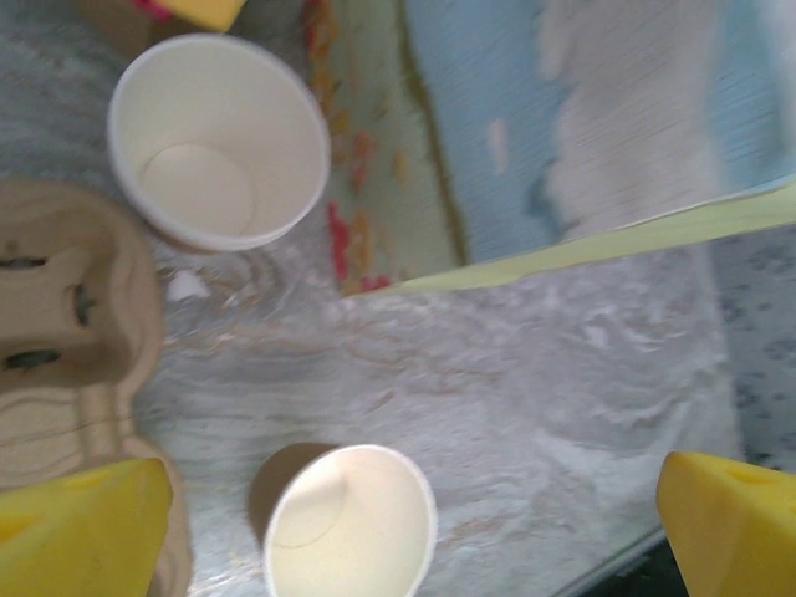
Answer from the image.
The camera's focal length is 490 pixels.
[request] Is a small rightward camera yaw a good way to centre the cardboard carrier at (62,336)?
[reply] no
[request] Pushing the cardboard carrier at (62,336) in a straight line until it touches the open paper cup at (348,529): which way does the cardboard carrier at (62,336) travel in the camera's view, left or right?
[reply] right
